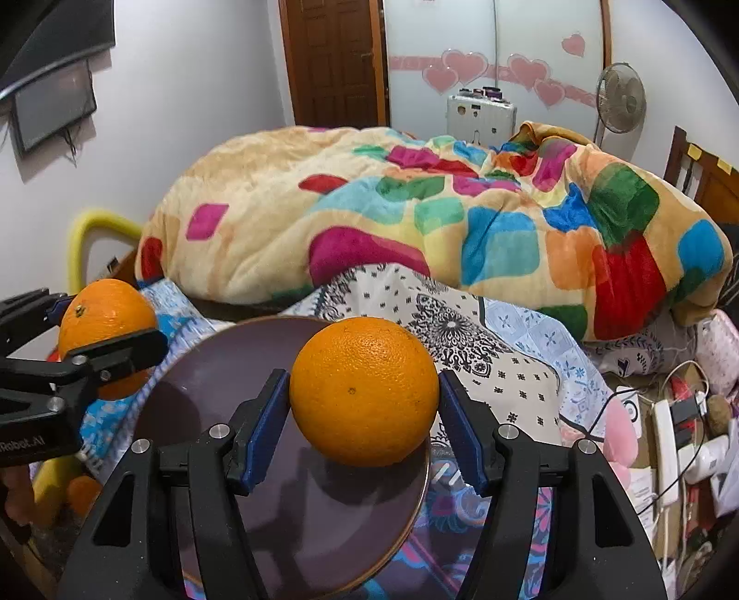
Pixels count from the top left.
Query: Give the 3D distance separating the thick multicoloured blanket at x=548, y=224 and the small orange at x=363, y=380. No need to be exact.
Result: around 44 cm
Query: check: width of the small orange at x=363, y=380 < 7 cm?
Result: yes
Query: The thick multicoloured blanket at x=548, y=224 — depth? No need to be exact.
Result: around 37 cm
